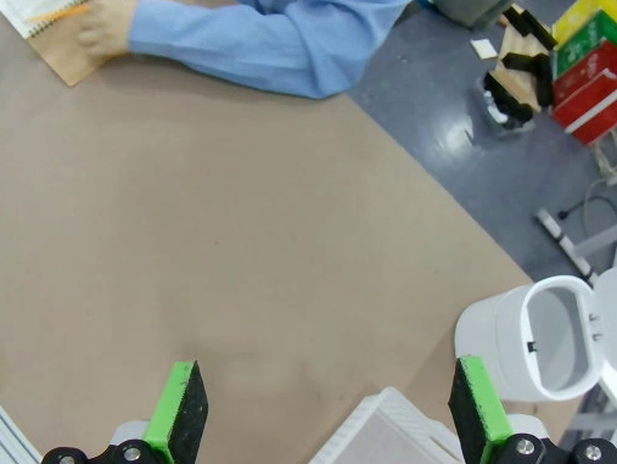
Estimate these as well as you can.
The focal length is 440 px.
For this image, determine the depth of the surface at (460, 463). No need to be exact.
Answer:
Around 44 cm.
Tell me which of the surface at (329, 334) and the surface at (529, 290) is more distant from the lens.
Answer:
The surface at (329, 334).
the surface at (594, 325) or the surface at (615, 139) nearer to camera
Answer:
The surface at (594, 325).
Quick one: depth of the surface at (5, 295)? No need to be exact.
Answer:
Around 42 cm.
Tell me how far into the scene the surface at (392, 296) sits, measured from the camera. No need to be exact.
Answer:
Around 52 cm.
